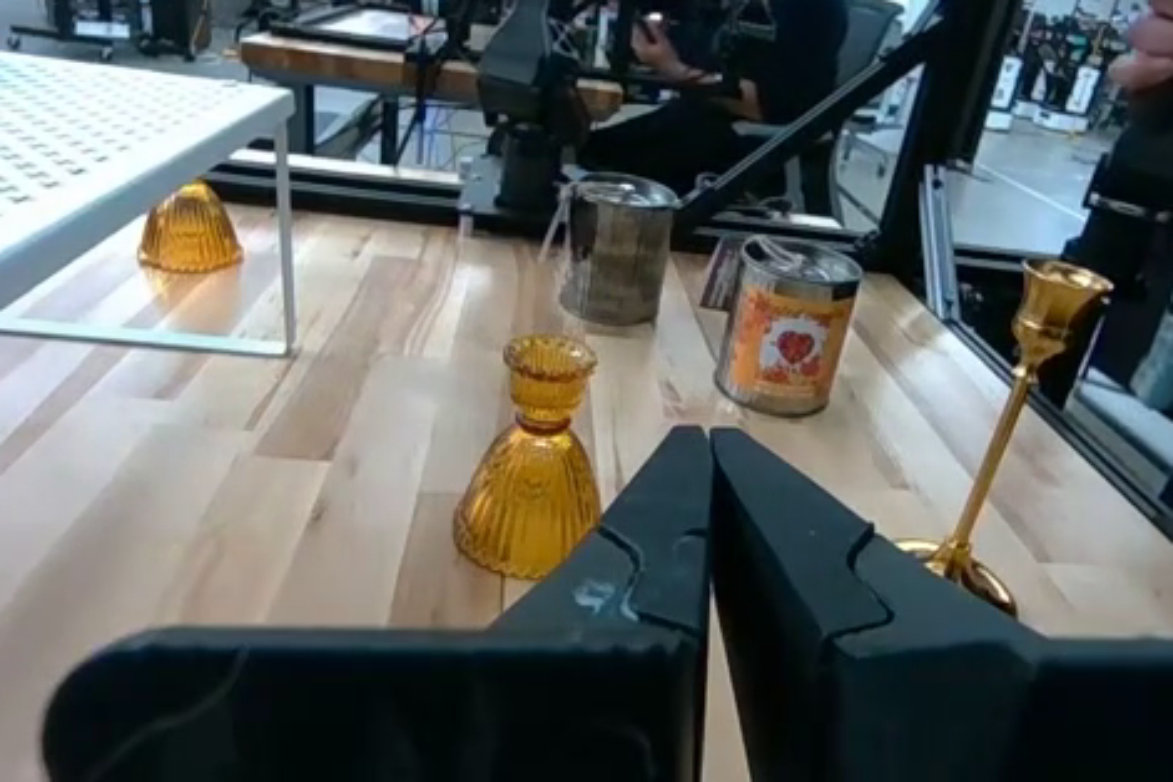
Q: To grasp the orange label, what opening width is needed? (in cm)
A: 6.6
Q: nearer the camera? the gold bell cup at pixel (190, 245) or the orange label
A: orange label
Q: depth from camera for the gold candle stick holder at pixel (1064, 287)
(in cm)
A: 30.1
